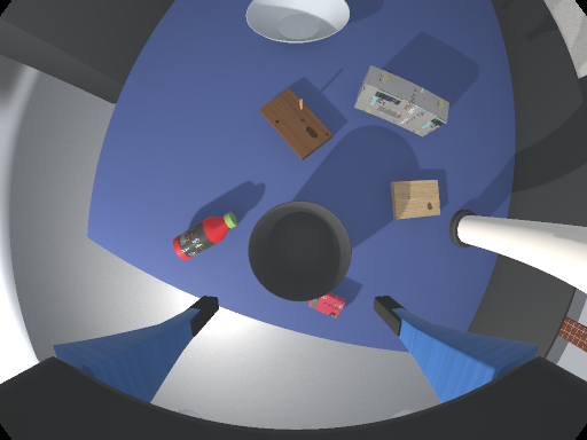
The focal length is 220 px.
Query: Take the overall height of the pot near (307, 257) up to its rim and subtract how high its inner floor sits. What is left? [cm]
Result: 9
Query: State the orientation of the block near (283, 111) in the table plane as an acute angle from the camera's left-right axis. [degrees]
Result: 51
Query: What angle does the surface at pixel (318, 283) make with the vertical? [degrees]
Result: 13
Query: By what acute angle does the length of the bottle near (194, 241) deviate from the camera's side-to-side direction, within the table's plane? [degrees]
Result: 27
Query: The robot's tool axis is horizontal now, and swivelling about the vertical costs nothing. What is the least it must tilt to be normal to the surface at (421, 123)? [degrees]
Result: 0
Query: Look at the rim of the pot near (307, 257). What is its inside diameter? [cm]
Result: 17
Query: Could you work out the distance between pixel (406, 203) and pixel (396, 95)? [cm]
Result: 21
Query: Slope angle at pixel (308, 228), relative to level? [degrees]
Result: 0
